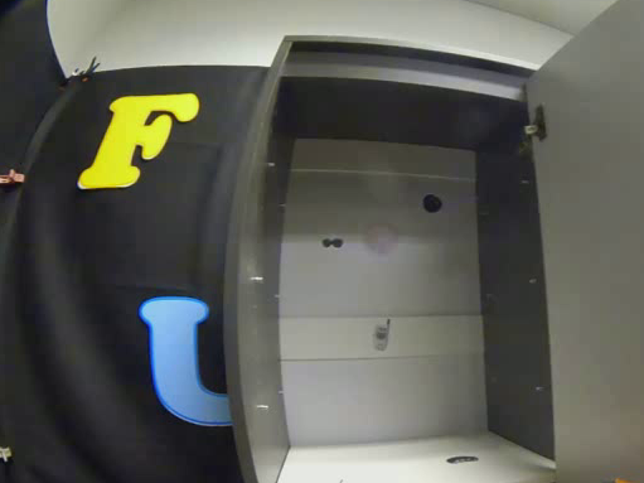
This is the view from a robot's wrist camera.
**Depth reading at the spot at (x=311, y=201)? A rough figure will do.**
Around 749 millimetres.

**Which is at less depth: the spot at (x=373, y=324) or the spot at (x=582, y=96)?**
The spot at (x=582, y=96).

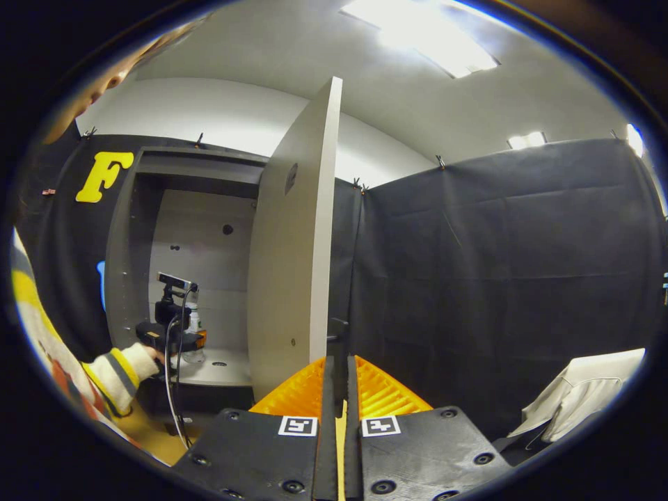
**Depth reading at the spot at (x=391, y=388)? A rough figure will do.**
Around 82 millimetres.

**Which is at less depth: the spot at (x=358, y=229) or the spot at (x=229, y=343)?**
The spot at (x=229, y=343).

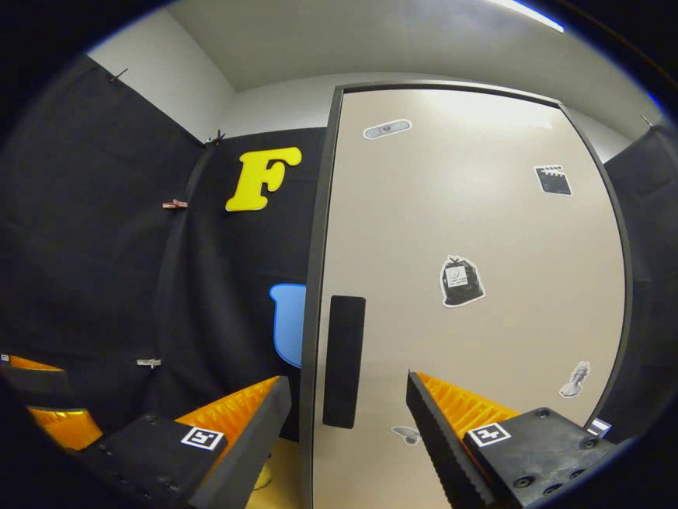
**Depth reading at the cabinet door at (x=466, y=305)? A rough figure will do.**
Around 210 millimetres.

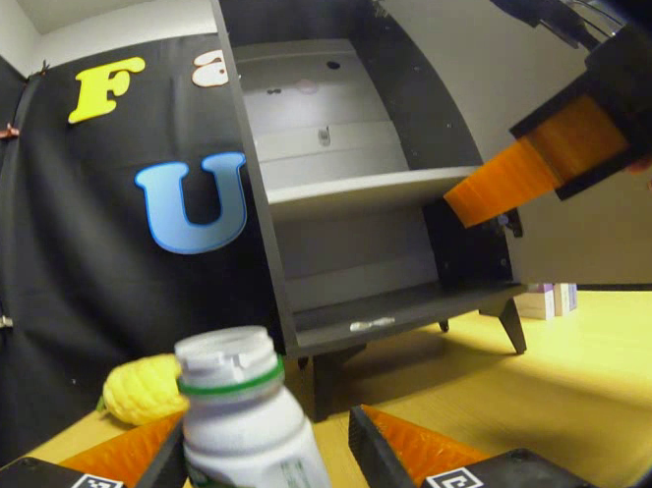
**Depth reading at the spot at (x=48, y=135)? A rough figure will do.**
Around 714 millimetres.

